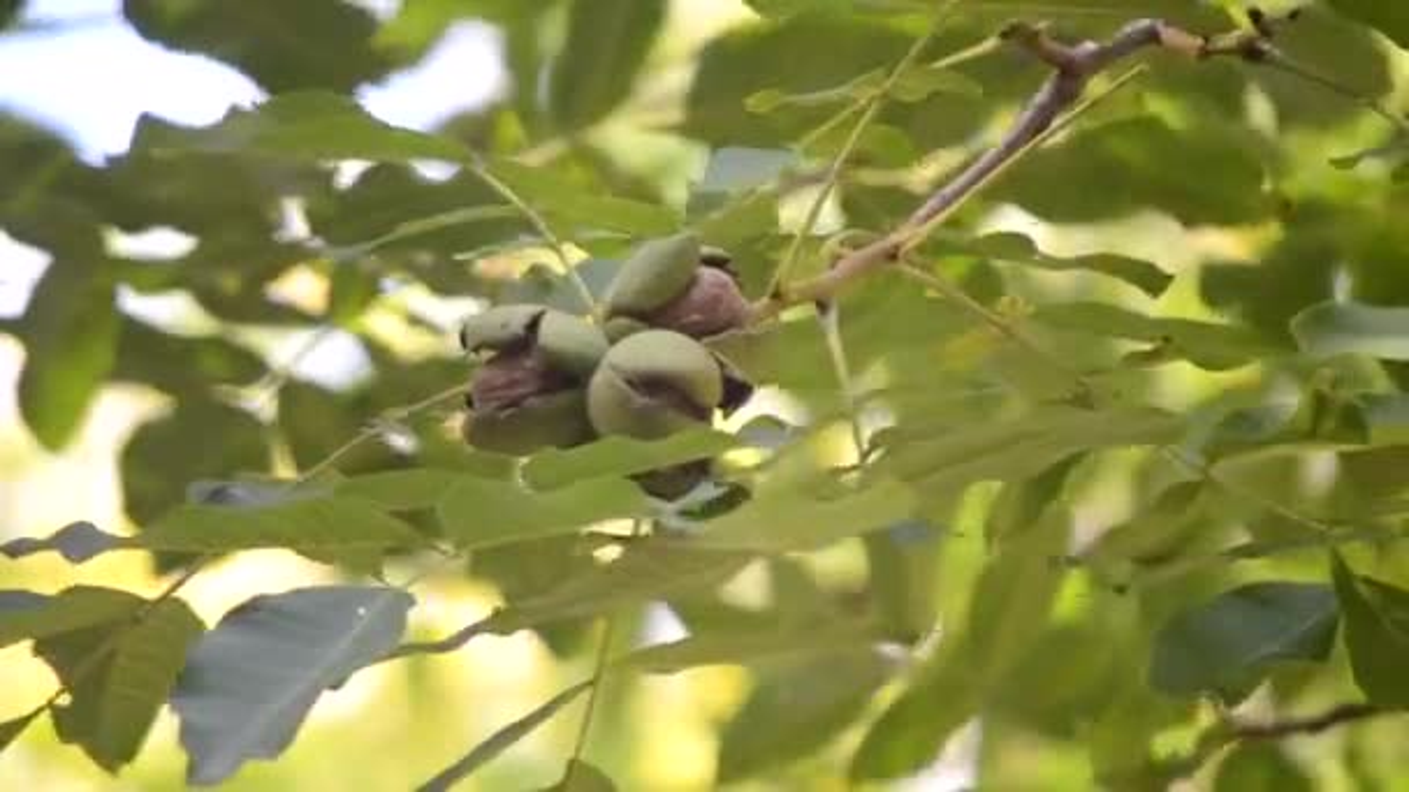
Would you mind estimating how wide the green walnut husk at pixel (529, 378) is? Report lengths in centimetres.
=> 4 centimeters
How far back from the lens is the leaf stem at pixel (538, 228)? Report lengths in centimetres.
=> 118 centimeters
Estimate how far the thin twig at pixel (1018, 135) lies from the dark shaded leaf at pixel (276, 670) in the physical scene. Report lengths in centimetres.
=> 35 centimeters
